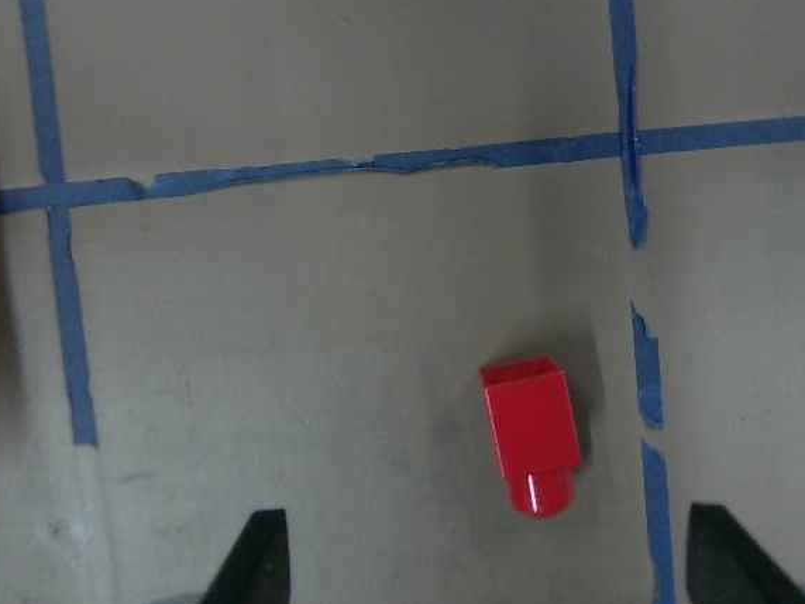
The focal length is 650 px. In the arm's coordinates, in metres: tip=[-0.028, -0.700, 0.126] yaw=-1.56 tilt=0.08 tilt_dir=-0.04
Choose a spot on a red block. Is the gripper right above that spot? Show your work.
Red block: pixel (527, 401)
Going straight down, the gripper lands at: (464, 420)
Gap right in the image ≈ 0.023 m
Gap up in the image ≈ 0.014 m
Image right, in the arm's axes = (cos(yaw), sin(yaw)) = (cos(-1.56), sin(-1.56)) = (0.011, -1.000)
Image up, in the arm's axes = (-sin(yaw), cos(yaw)) = (1.000, 0.011)
Move = gap right × image right + gap up × image up = 0.023 × (0.011, -1.000) + 0.014 × (1.000, 0.011) = (0.014, -0.023) m
New position = tip + move = (-0.028, -0.700) + (0.014, -0.023) = (-0.014, -0.723) m
Distance to move = √(0.014² + (-0.023)²) = 0.027 m
Lined up (within 0.02 m)? 0.027 ≥ 0.02, so no
